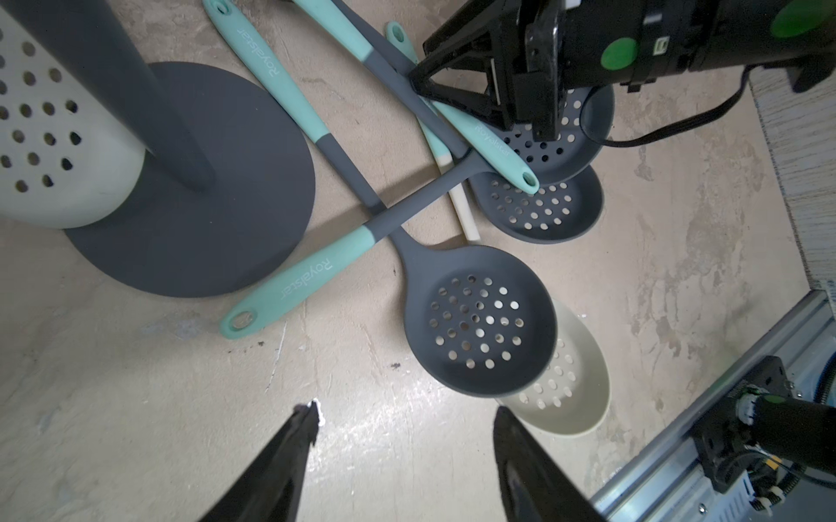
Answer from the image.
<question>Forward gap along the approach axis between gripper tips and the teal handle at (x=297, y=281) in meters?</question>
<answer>0.090 meters</answer>
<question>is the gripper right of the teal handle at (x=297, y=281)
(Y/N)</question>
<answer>Y</answer>
